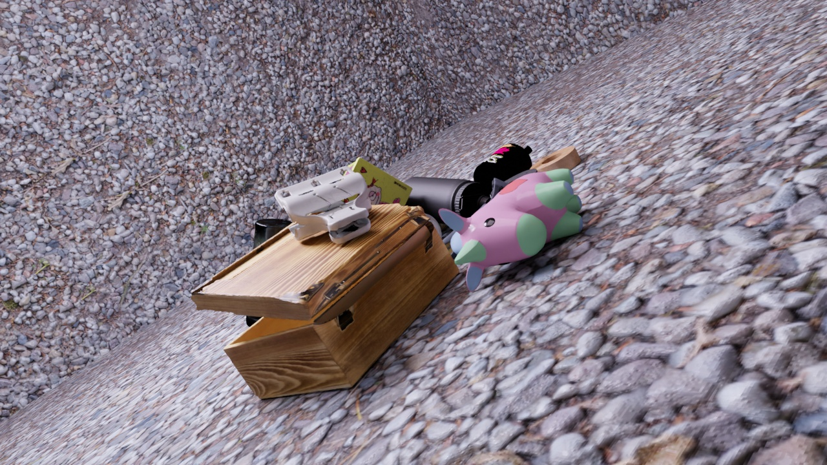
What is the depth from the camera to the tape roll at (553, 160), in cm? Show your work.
Opposite edges: (531, 168), (575, 149)
True size across the view ≈ 9.2 cm
Apparent size = √((575 − 531)² + (168 − 149)²) = 48 px
Focal length ≈ 590 px
Depth = focal length × true size ÷ apparent size = 590 × 9.2 ÷ 48 = 113.1 cm
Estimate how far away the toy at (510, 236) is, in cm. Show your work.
Opposite edges: (453, 252), (578, 196)
True size across the view ≈ 18.6 cm
Apparent size = √((578 − 453)² + (252 − 196)²) = 137 px
Depth = focal length × true size ÷ apparent size = 590 × 18.6 ÷ 137 = 80.1 cm
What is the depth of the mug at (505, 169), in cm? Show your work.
Opposite edges: (474, 181), (530, 147)
True size across the view ≈ 13.2 cm
Apparent size = √((530 − 474)² + (181 − 147)²) = 66 px
Depth = focal length × true size ÷ apparent size = 590 × 13.2 ÷ 66 = 118.0 cm
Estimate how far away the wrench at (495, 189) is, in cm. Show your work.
Opposite edges: (535, 169), (453, 256)
True size across the view ≈ 20.2 cm
Apparent size = √((535 − 453)² + (256 − 169)²) = 120 px
Depth = focal length × true size ÷ apparent size = 590 × 20.2 ÷ 120 = 99.3 cm
